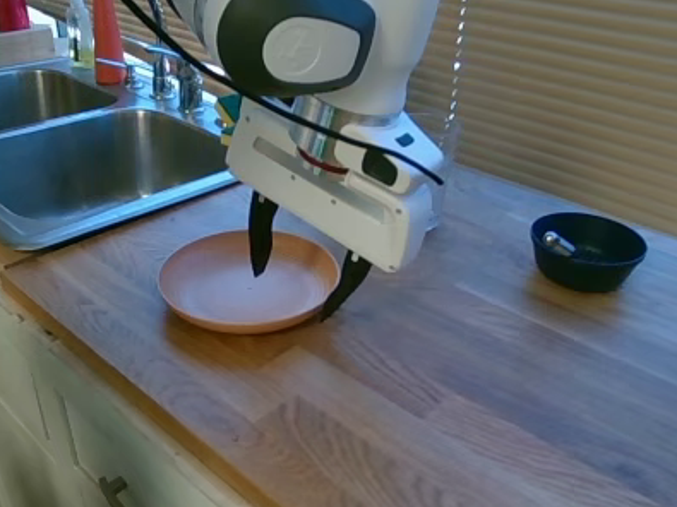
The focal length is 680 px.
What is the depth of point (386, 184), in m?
0.519
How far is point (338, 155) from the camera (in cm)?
52.6
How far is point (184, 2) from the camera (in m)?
0.481
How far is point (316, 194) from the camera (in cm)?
58.2
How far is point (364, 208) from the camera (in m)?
0.561
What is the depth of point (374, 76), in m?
0.493
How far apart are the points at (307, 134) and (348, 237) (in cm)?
9.8
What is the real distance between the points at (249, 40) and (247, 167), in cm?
19.8
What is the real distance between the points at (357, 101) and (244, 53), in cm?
10.7
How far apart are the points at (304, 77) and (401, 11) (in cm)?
8.5
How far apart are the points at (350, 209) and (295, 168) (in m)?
0.063
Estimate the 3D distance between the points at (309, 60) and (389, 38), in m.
0.069
